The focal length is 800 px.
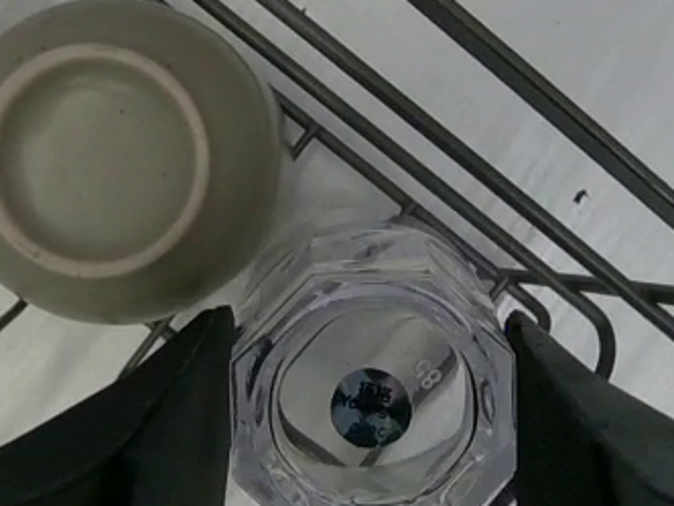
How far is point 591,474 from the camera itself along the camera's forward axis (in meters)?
0.076

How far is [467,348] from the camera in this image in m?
0.133

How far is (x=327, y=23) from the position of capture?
0.212 meters

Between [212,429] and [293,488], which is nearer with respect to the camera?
[212,429]

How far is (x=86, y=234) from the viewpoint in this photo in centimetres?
14.0

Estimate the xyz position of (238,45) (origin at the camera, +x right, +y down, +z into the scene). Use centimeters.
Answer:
(-2.6, -5.4, 20.9)

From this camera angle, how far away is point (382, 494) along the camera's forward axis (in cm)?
13.7

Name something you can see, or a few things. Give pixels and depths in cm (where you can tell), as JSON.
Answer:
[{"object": "inverted olive-grey mug", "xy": [106, 159], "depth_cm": 13.9}, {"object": "clear cup", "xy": [370, 425]}]

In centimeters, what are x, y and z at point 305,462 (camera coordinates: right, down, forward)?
(-0.5, 3.5, 13.6)

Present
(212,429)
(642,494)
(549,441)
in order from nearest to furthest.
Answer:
(642,494) < (549,441) < (212,429)

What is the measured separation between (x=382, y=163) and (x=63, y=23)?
98 millimetres

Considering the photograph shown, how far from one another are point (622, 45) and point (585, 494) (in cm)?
17.7

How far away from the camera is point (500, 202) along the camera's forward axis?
219 millimetres

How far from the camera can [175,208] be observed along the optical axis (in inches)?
5.52

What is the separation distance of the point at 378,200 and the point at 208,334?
95mm

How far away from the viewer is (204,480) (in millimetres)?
103

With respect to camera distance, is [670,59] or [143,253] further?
[670,59]

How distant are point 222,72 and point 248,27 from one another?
0.220 ft
